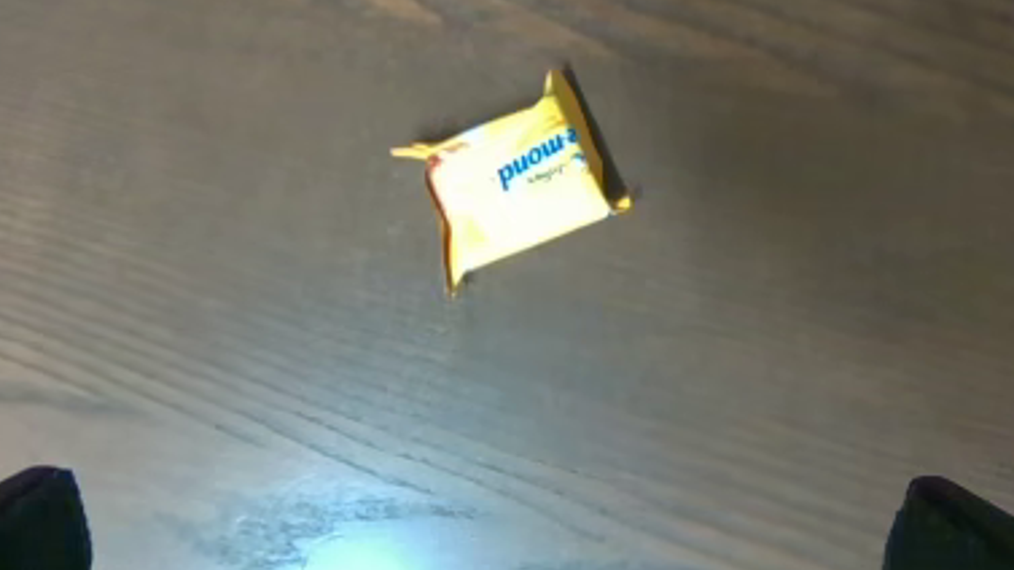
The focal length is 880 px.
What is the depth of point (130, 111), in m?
0.370
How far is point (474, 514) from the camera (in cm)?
32.6
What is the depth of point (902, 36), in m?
0.335
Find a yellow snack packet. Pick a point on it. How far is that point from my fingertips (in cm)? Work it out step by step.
Where the fingertips would meet: at (471, 519), depth ≈ 9.5 cm
Yellow snack packet: at (517, 170), depth ≈ 31.6 cm
Ahead = object depth − fingertip depth = 31.6 − 9.5 = 22.1 cm
Right of the fingertips ≈ 1.4 cm
Down from the fingertips ≈ -4.8 cm
Distance = √(ahead² + right² + down²) = √(22.1² + 1.4² + (-4.8)²) = 22.7 cm
